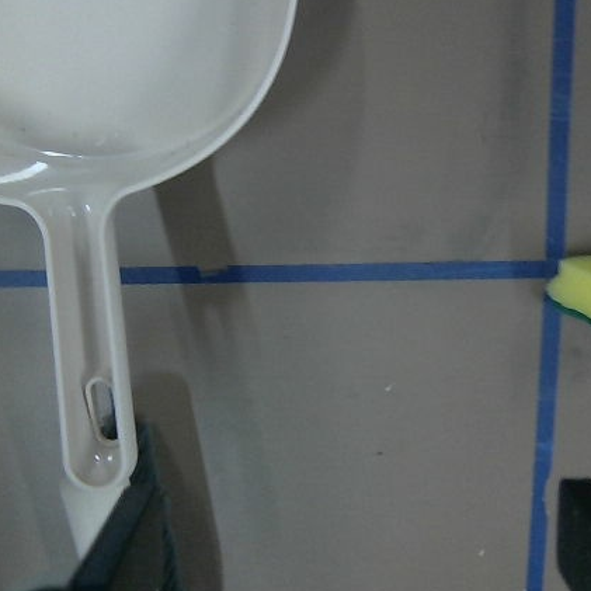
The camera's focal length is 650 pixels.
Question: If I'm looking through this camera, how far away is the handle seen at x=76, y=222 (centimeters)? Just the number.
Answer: 28.2

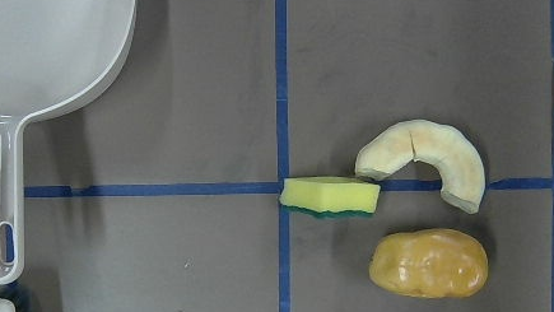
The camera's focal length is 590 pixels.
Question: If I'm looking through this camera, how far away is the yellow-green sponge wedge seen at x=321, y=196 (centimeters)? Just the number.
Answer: 47.2

